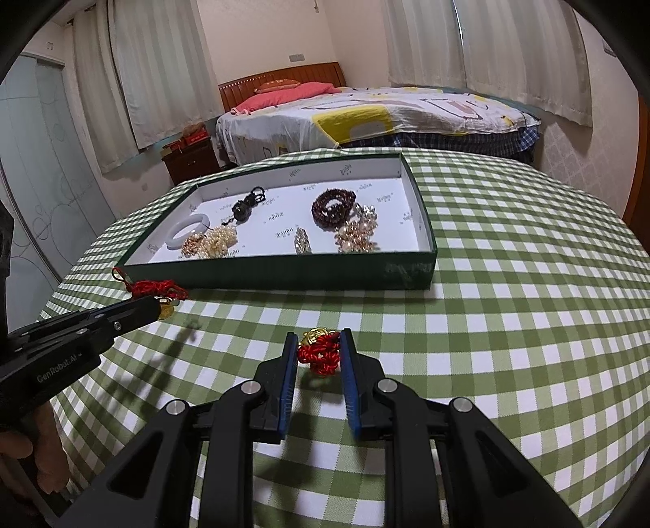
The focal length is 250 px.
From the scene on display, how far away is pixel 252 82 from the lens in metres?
1.814

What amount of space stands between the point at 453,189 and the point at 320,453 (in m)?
0.309

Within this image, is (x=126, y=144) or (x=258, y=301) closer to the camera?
(x=258, y=301)

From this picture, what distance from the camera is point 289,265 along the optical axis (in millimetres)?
170

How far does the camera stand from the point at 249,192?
35.8 cm

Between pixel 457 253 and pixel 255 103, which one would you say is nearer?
pixel 457 253

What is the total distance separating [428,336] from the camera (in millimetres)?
140

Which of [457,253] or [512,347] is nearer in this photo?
[512,347]

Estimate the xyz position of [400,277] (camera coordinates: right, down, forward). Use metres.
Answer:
(0.056, -0.001, 0.160)

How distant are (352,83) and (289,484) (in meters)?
3.020

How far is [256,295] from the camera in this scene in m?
0.194

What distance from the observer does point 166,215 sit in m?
0.307

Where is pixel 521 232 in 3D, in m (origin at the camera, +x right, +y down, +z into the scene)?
(0.210, -0.048, 0.188)

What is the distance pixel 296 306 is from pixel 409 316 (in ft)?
0.259

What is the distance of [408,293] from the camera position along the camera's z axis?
0.167m

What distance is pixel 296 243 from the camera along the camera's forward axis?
0.227 m

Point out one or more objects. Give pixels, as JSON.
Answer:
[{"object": "red cord", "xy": [157, 288]}]

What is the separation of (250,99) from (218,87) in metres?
0.365
